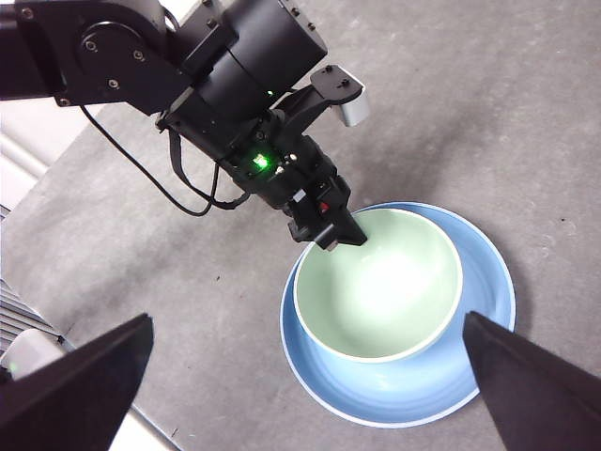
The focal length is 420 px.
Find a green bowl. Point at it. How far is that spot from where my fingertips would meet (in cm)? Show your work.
Where the fingertips would meet: at (311, 325), depth ≈ 12.3 cm
Green bowl: at (377, 301), depth ≈ 37.4 cm
Forward = object depth − fingertip depth = 37.4 − 12.3 = 25.1 cm
Right of the fingertips ≈ 6.0 cm
Down from the fingertips ≈ 3.8 cm
Distance = √(forward² + right² + down²) = √(25.1² + 6.0² + 3.8²) = 26.1 cm
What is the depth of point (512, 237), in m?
0.373
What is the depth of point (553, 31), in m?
0.476
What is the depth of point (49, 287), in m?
0.580
